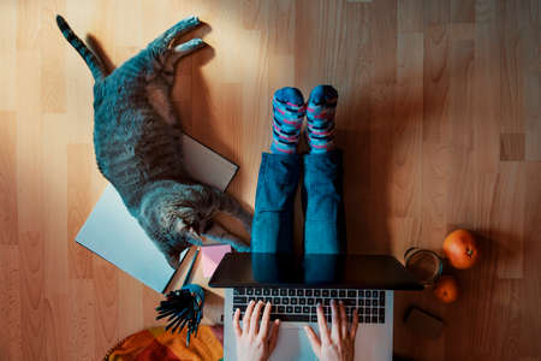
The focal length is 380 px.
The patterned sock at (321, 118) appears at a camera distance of 0.91 meters.
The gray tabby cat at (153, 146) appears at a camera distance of 0.89 meters.
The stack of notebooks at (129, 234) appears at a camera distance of 1.01 meters.
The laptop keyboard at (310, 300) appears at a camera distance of 0.82 meters.
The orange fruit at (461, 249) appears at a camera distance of 0.91 meters.
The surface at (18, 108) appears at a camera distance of 1.03 meters.
